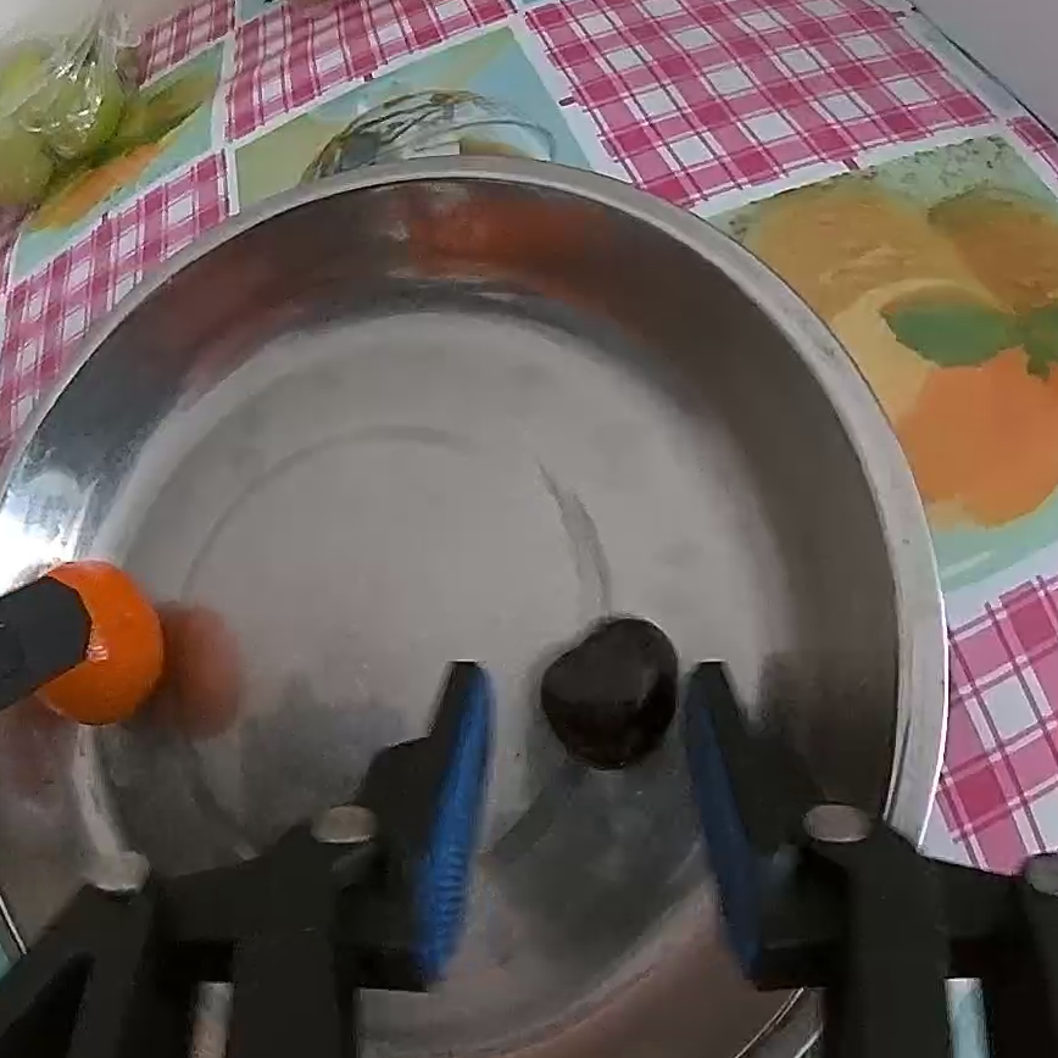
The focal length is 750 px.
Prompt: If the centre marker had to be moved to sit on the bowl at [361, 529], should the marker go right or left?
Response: Left

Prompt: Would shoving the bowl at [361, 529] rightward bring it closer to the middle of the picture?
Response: Yes

